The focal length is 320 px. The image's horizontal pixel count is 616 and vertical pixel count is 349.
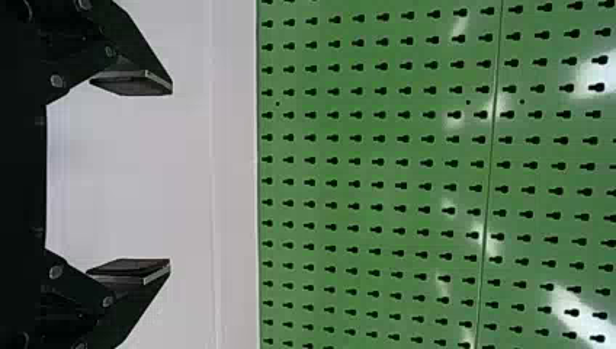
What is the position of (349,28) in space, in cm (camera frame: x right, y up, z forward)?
(8.4, 31.4, 65.7)

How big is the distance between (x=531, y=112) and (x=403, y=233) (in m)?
0.35

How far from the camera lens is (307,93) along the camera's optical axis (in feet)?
2.26

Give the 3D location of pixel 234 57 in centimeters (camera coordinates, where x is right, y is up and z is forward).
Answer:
(-14.4, 23.1, 60.1)

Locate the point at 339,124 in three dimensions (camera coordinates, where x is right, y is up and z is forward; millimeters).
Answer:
(64, 115, 683)

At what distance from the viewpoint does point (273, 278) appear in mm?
744

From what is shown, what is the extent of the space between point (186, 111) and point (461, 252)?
0.60 m

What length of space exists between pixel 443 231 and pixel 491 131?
0.748 ft

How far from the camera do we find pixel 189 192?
478 mm

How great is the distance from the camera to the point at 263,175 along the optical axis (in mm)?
725

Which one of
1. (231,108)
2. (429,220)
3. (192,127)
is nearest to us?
(192,127)

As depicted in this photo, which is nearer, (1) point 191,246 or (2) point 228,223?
(1) point 191,246

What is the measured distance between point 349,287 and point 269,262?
19.7 centimetres

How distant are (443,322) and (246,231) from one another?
0.48 m

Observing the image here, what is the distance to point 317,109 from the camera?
0.69 meters

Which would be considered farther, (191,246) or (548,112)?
(548,112)

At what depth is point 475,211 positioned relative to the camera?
0.65 meters

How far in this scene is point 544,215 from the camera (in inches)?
24.49

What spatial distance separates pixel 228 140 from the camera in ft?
1.92

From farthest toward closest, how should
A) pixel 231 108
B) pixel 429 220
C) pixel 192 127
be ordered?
pixel 429 220 → pixel 231 108 → pixel 192 127

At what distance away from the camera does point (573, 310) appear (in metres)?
0.63

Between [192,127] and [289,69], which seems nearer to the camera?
[192,127]

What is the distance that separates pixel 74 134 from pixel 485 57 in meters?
0.69
